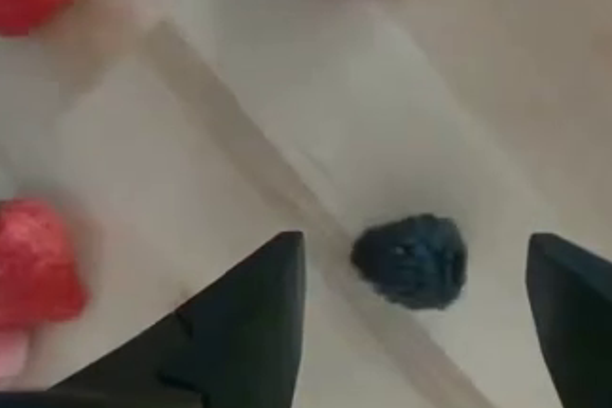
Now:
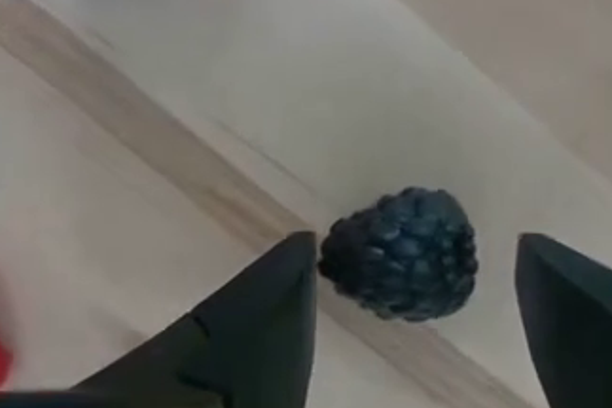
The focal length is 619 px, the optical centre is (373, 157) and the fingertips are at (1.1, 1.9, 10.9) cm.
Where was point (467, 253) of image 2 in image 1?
[461, 266]
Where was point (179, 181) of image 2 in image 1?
[255, 181]
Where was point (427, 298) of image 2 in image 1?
[428, 289]
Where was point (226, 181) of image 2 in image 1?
[291, 186]
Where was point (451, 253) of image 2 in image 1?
[451, 263]
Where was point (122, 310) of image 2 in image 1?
[183, 270]
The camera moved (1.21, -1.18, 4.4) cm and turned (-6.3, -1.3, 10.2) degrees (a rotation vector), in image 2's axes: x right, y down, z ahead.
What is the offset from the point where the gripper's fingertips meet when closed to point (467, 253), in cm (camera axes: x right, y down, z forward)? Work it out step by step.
Same point in image 1: (461, 266)
Lens distortion: small
With the camera's turn undone = (461, 266) rotated by (6.3, 1.3, -10.2) degrees = (486, 179)
Shift in y = 179 - 253 = -74 px
Pixels from centre = 179 - 157 = 22 px
Depth = (focal length × move down - pixels from centre × move ahead) / shift = (619 × (-1.18) - 22 × 4.4) / (-74) = (-730.42 - 96.8) / (-74) = -827.22 / (-74) = 11.2 cm
Right of the camera = (x - centre x) × depth / focal length = (467 - 373) × 11.2 / 619 = 1.7 cm
Down from the camera = (y - centre y) × depth / focal length = (253 - 157) × 11.2 / 619 = 1.7 cm
Offset = (right, down, depth) - fingertips = (1.7, 1.7, 11.2) - (1.1, 1.9, 10.9) = (0.6, -0.2, 0.3) cm
Would the fingertips close on that exact spot? yes
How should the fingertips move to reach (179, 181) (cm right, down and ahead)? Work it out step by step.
Same point in image 1: (255, 181)
Lens distortion: small
With the camera's turn undone = (255, 181) rotated by (6.3, 1.3, -10.2) degrees = (269, 132)
Shift in x = 269 - 179 = 90 px
Pixels from centre = 269 - 373 = -104 px
Depth = (focal length × move right - pixels from centre × move ahead) / shift = (619 × 1.21 - (-104) × 4.4) / 90 = (748.99 - (-457.6)) / 90 = 1206.59 / 90 = 13.4 cm
Right of the camera = (x - centre x) × depth / focal length = (179 - 373) × 13.4 / 619 = -4.2 cm
Down from the camera = (y - centre y) × depth / focal length = (181 - 157) × 13.4 / 619 = 0.5 cm
Offset = (right, down, depth) - fingertips = (-4.2, 0.5, 13.4) - (1.1, 1.9, 10.9) = (-5.3, -1.4, 2.5) cm
Would the fingertips close on that exact spot? no
